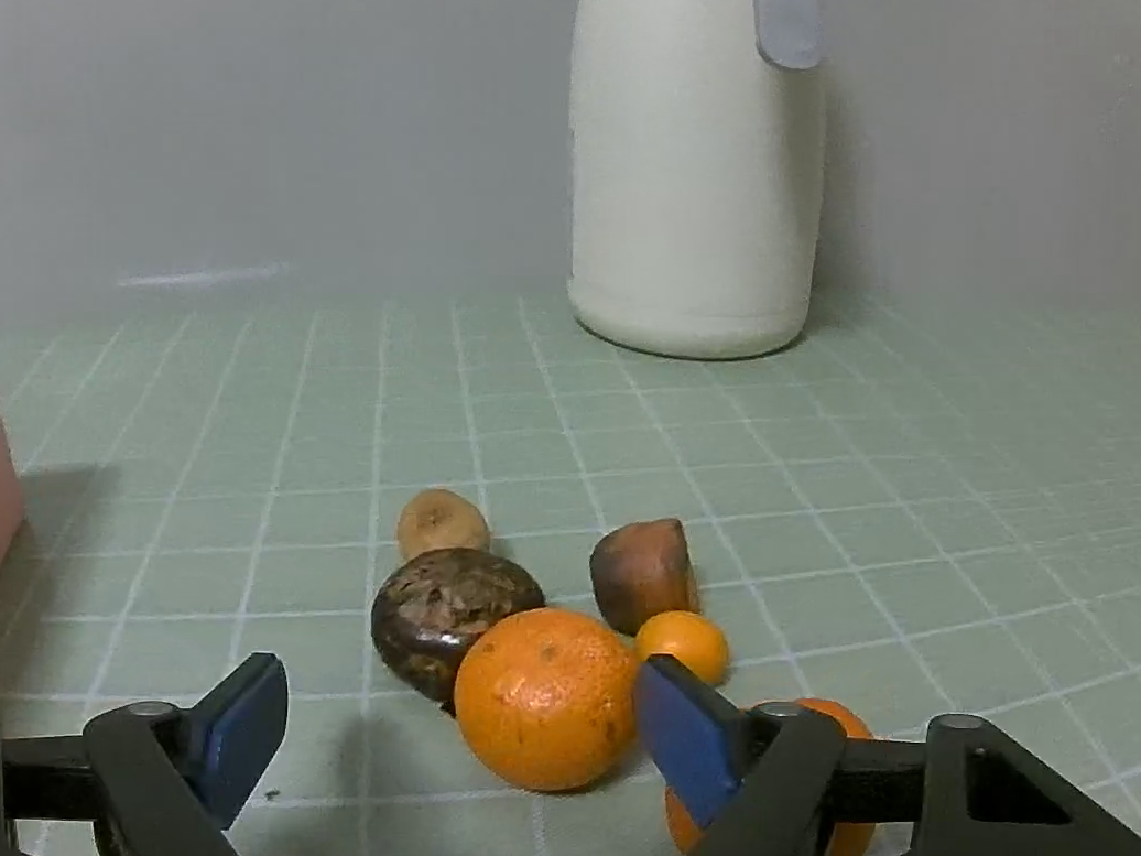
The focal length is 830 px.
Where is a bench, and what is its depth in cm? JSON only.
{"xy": [959, 506], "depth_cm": 26.3}
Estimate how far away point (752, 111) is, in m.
0.32
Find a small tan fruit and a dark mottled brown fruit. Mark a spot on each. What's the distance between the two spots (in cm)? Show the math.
Small tan fruit: pixel (442, 524), depth ≈ 22.7 cm
Dark mottled brown fruit: pixel (447, 621), depth ≈ 19.0 cm
Offset across the image ≈ 2.0 cm
Depth offset = 22.7 - 19.0 = 3.7 cm
Distance = √(offset across the image² + depth offset²) = √(2.0² + 3.7²) = 4.2 cm
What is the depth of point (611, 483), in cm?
28.7
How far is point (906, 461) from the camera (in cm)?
29.3
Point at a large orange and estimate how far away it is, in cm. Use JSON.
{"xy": [549, 701], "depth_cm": 15.3}
